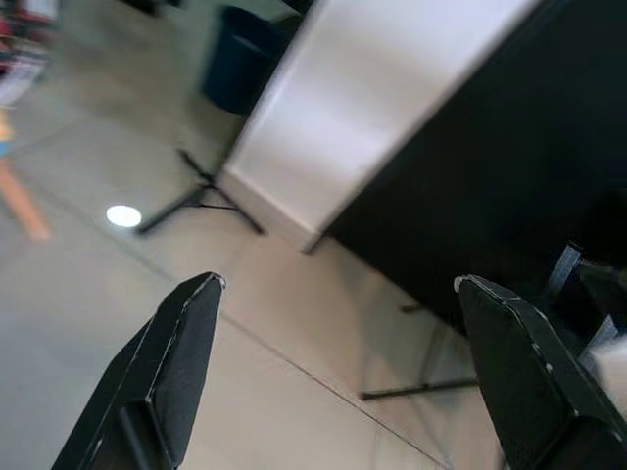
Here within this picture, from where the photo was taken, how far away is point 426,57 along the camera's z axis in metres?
0.905

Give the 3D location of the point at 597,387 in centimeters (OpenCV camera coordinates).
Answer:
(4.8, 2.7, 6.9)

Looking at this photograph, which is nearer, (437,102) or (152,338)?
(152,338)

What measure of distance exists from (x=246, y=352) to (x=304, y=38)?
2.537ft

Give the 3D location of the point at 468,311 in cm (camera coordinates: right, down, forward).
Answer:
(4.0, 2.0, 10.4)

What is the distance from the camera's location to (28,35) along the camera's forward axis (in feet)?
1.745

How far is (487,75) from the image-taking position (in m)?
0.906

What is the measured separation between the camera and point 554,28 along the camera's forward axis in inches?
34.29

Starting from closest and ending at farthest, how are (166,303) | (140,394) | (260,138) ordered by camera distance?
(140,394) < (166,303) < (260,138)

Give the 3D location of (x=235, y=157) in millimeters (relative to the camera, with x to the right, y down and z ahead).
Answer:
(-239, -226, 1181)

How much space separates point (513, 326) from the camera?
83mm

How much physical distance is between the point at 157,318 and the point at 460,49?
972mm

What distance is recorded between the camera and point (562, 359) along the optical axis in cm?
7.3

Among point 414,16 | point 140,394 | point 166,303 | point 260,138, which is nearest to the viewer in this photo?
point 140,394

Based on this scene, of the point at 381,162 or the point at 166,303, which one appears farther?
the point at 381,162

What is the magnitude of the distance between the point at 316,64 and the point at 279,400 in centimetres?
82.3

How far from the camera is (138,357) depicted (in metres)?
0.073

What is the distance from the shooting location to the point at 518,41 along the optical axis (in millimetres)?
865

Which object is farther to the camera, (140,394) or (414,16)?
(414,16)

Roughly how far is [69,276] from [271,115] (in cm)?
62.6

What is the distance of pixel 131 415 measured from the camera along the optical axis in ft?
0.214

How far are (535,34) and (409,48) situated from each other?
270 mm
